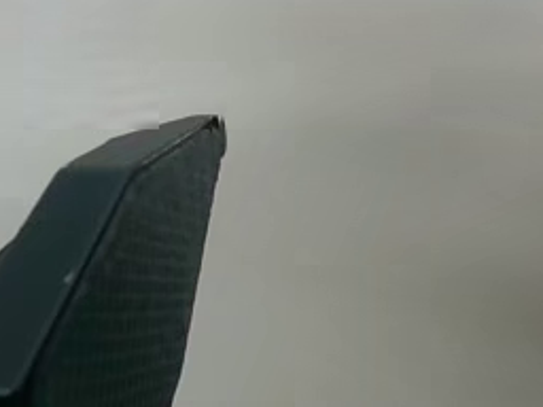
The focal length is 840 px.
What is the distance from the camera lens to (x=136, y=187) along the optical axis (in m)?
0.078

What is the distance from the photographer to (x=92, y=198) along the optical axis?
0.075 metres

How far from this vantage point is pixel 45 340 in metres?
0.065

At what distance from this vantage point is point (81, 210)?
0.243 ft

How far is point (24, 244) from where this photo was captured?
0.072 metres

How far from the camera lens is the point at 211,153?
10.3cm

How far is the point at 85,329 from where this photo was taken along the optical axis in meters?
0.069

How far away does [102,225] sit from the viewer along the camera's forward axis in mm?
72
